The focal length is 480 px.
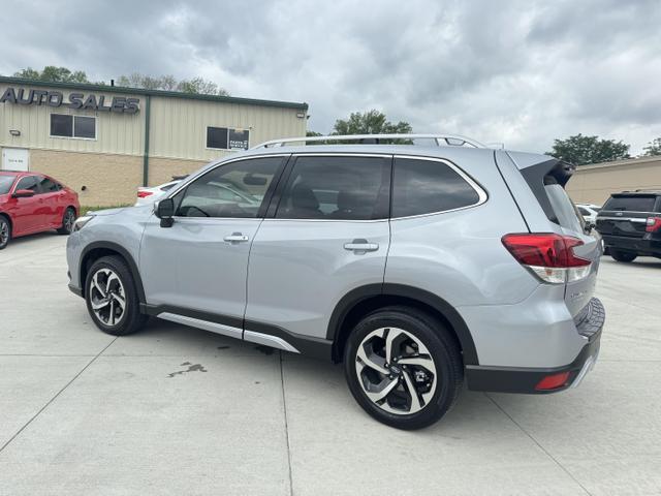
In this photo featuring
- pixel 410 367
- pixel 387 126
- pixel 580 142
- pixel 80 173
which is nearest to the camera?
pixel 410 367

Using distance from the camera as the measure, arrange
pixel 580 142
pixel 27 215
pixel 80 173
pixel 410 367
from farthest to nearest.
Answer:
pixel 580 142, pixel 80 173, pixel 27 215, pixel 410 367

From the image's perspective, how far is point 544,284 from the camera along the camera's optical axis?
102 inches

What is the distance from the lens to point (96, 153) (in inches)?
830

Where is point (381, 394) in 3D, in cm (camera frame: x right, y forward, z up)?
(32, 304, -93)

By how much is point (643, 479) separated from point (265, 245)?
265 centimetres

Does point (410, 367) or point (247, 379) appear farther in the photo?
point (247, 379)

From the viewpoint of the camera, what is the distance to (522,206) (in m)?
2.72

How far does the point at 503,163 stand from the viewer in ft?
9.49

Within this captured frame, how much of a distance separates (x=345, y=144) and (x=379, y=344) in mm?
1529

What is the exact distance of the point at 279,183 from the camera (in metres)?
3.62

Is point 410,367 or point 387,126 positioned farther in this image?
point 387,126

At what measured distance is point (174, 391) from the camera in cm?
348

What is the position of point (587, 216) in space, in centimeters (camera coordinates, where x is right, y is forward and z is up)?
(967, 1803, 119)

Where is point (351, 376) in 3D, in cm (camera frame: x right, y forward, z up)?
(14, 317, -85)

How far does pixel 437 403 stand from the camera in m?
2.87

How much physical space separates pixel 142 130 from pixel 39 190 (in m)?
11.4

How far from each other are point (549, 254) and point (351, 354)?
137 centimetres

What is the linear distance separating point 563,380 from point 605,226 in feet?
34.3

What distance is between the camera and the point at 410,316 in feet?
9.61

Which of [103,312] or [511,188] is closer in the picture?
[511,188]

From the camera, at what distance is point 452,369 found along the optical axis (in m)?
2.83

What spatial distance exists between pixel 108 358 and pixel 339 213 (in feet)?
7.85
